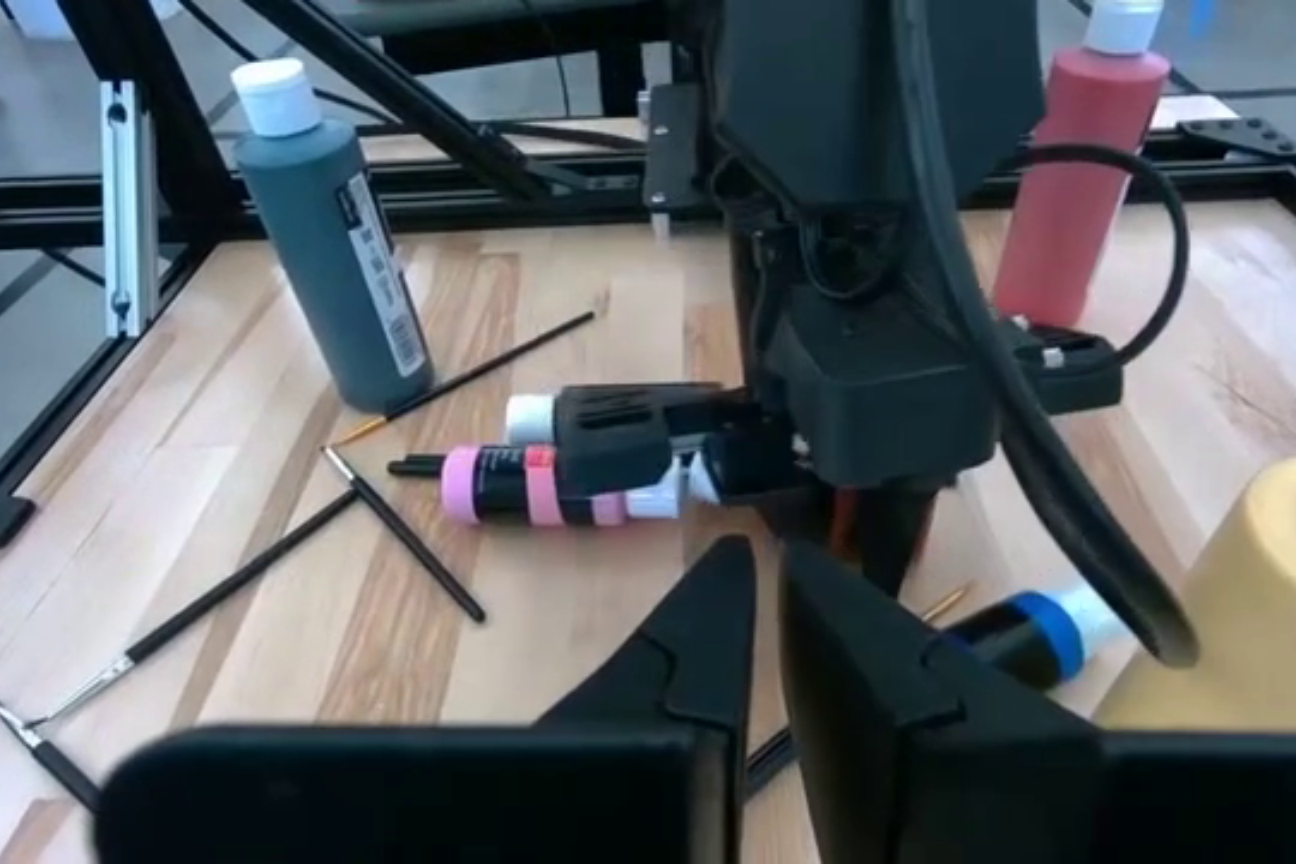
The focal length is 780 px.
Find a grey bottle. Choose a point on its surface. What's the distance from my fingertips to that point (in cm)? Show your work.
Where the fingertips would meet: pixel (766, 567), depth ≈ 10.9 cm
Grey bottle: pixel (298, 154), depth ≈ 31.0 cm
Ahead = object depth - fingertip depth = 31.0 - 10.9 = 20.1 cm
Right of the fingertips ≈ -16.7 cm
Down from the fingertips ≈ -13.0 cm
Distance = √(ahead² + right² + down²) = √(20.1² + (-16.7)² + (-13.0)²) = 29.2 cm
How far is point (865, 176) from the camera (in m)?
0.16
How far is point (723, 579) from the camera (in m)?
0.09
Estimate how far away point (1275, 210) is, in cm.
51.4
